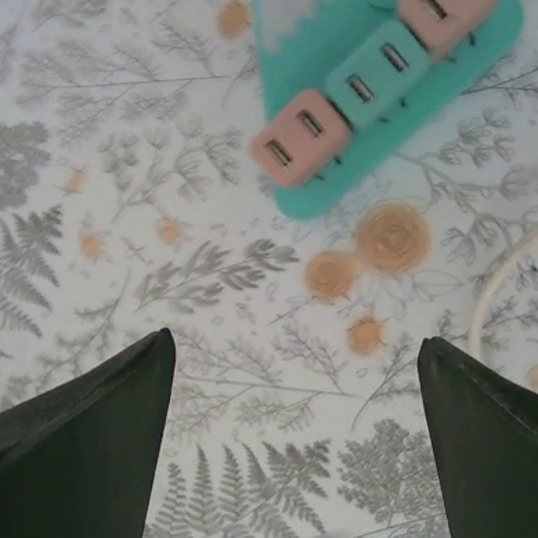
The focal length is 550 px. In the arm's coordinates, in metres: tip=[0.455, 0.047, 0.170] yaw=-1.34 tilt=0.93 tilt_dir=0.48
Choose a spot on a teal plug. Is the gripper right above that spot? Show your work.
Teal plug: at (374, 79)
Going straight down, the gripper lands at: (389, 317)
Offset right in the image ≈ 0.008 m, ignoring height (the point only appears left of the landing spot because of the viewpoint)
Offset up in the image ≈ 0.102 m
Image right, in the arm's axes = (cos(yaw), sin(yaw)) = (cos(-1.34), sin(-1.34)) = (0.229, -0.973)
Image up, in the arm's axes = (-sin(yaw), cos(yaw)) = (0.973, 0.229)
Move = offset right × image right + offset up × image up = 0.008 × (0.229, -0.973) + 0.102 × (0.973, 0.229) = (0.101, 0.016) m
New position = tip + move = (0.455, 0.047) + (0.101, 0.016) = (0.556, 0.063) m
Distance to move = √(0.101² + 0.016²) = 0.102 m
Lined up (within 0.02 m)? 0.102 ≥ 0.02, so no
